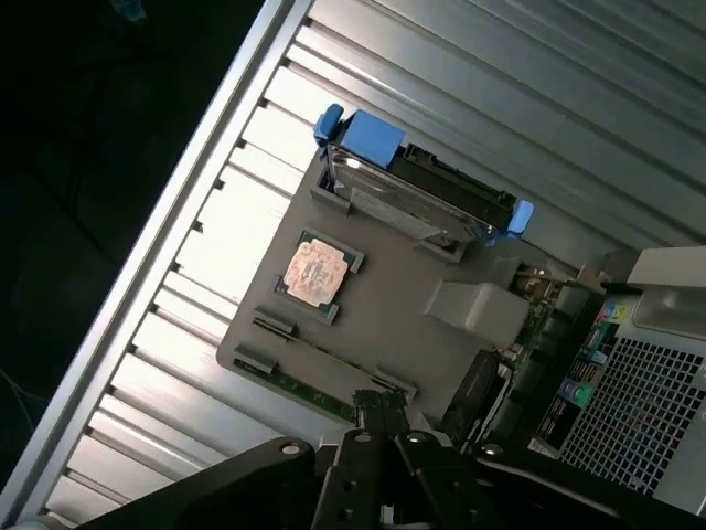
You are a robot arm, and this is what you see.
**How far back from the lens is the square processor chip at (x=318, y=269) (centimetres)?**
35.0 cm

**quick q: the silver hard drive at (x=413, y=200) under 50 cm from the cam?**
Yes

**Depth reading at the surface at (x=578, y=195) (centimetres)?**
37.8 cm

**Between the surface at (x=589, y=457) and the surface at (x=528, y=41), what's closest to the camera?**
The surface at (x=589, y=457)

